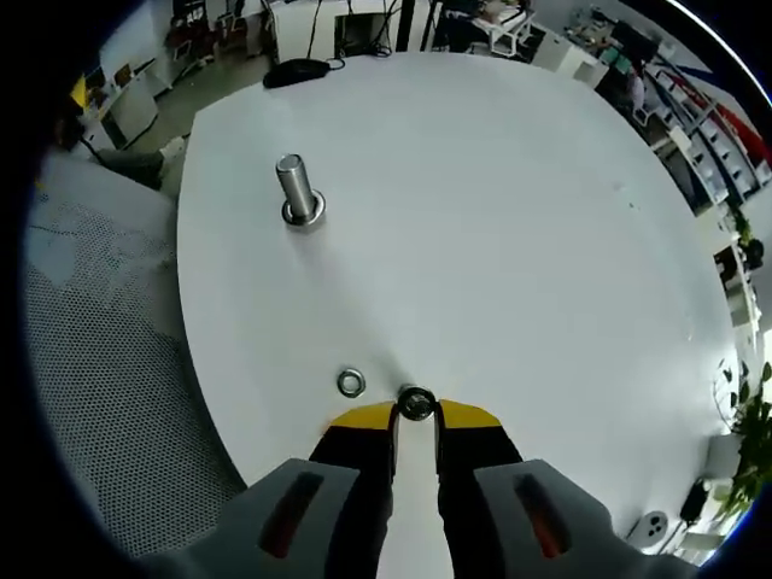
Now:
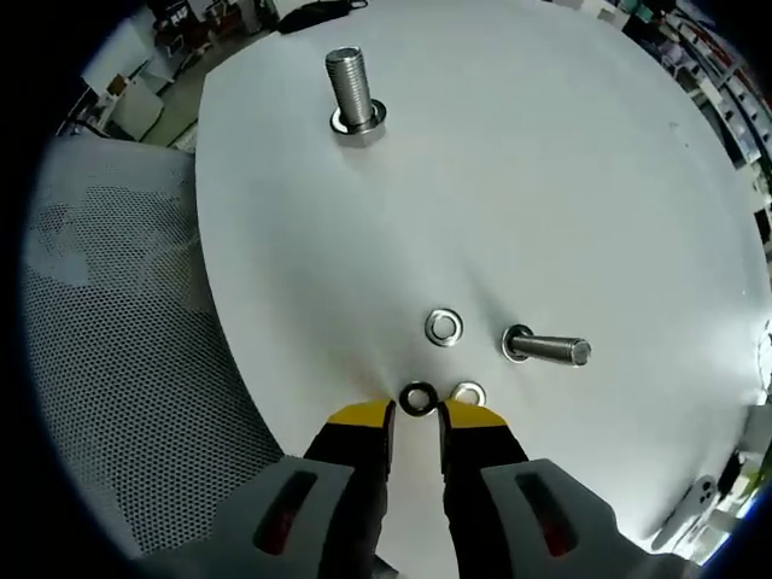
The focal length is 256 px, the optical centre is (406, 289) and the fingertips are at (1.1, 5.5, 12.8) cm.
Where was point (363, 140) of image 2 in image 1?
[306, 228]
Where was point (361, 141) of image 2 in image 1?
[304, 229]
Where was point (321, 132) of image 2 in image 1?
[277, 213]
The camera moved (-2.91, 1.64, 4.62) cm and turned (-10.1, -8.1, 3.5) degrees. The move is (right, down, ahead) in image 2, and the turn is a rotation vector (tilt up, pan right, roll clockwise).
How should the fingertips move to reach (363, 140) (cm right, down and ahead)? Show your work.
In image 1: (306, 228)
Lens distortion: too large to triangulate
Estimated depth ≈ 13.7 cm
Right of the camera ≈ -2.6 cm
Down from the camera ≈ -9.2 cm
From the fingertips = (right, down, depth) − fingertips = (-2.6, -9.2, 13.7) − (1.1, 5.5, 12.8) = (-3.7, -14.7, 0.9) cm
Is that point where the fingertips would close? no
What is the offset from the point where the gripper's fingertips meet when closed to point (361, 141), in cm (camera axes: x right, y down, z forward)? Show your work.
In image 1: (304, 229)
Lens distortion: too large to triangulate
Estimated depth ≈ 13.8 cm
Right of the camera ≈ -2.8 cm
Down from the camera ≈ -9.2 cm
From the fingertips = (right, down, depth) − fingertips = (-2.8, -9.2, 13.8) − (1.1, 5.5, 12.8) = (-3.9, -14.7, 1.0) cm
Is that point where the fingertips would close? no
